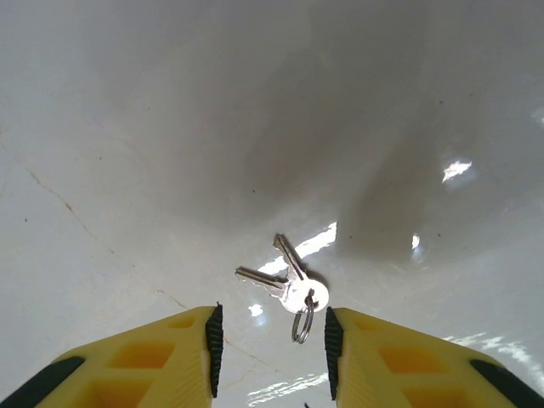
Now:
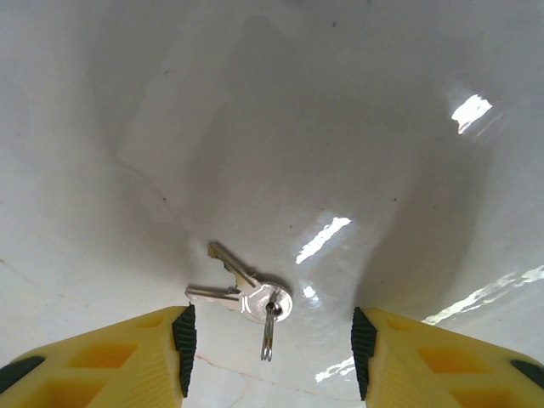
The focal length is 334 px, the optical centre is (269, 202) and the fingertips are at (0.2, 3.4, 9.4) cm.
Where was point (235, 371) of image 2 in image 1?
[246, 353]
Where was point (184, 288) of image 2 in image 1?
[234, 269]
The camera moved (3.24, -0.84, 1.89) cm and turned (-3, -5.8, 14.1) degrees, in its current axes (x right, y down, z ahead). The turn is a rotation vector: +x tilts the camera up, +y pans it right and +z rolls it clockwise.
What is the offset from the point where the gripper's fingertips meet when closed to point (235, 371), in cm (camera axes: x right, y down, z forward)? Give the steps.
Same point in image 1: (246, 353)
Lens distortion: small
Without the rotation = (246, 353) rotated by (3, 5.8, -14.1) degrees = (314, 330)
Shift in x = 314 - 235 = 79 px
Pixels from centre = 314 - 269 = 45 px
Depth = (focal length * move right - pixels from centre * move ahead) / shift = (334 * 3.24 - 45 * 1.89) / 79 = (1082.16 - 85.05) / 79 = 997.11 / 79 = 12.6 cm
Right of the camera = (x - centre x) * depth / focal length = (235 - 269) * 12.6 / 334 = -1.3 cm
Down from the camera = (y - centre y) * depth / focal length = (371 - 202) * 12.6 / 334 = 6.4 cm
Offset = (right, down, depth) - fingertips = (-1.3, 6.4, 12.6) - (0.2, 3.4, 9.4) = (-1.5, 3.0, 3.2) cm
If I closed now, would that point be between the fingertips? no
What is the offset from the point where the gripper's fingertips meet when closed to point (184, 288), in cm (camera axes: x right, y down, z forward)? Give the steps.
Same point in image 1: (234, 269)
Lens distortion: small
Without the rotation = (234, 269) rotated by (3, 5.8, -14.1) degrees = (283, 253)
Shift in x = 283 - 184 = 99 px
Pixels from centre = 283 - 269 = 14 px
Depth = (focal length * move right - pixels from centre * move ahead) / shift = (334 * 3.24 - 14 * 1.89) / 99 = (1082.16 - 26.46) / 99 = 1055.7 / 99 = 10.7 cm
Right of the camera = (x - centre x) * depth / focal length = (184 - 269) * 10.7 / 334 = -2.7 cm
Down from the camera = (y - centre y) * depth / focal length = (288 - 202) * 10.7 / 334 = 2.8 cm
Offset = (right, down, depth) - fingertips = (-2.7, 2.8, 10.7) - (0.2, 3.4, 9.4) = (-2.9, -0.6, 1.3) cm
If I closed now, would that point be between the fingertips? maybe
